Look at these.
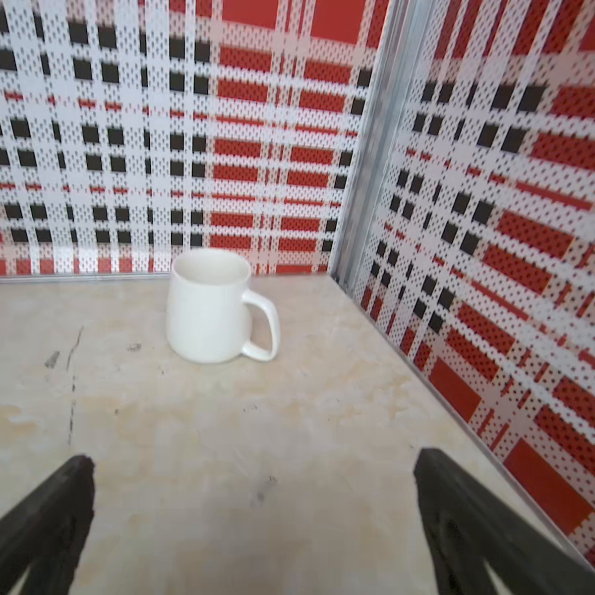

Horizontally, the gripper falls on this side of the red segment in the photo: left
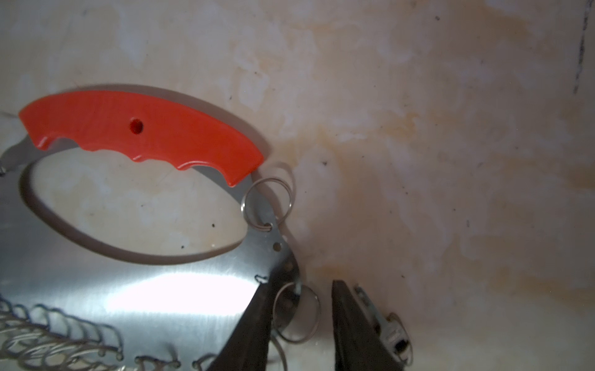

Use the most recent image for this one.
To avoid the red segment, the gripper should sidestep right.
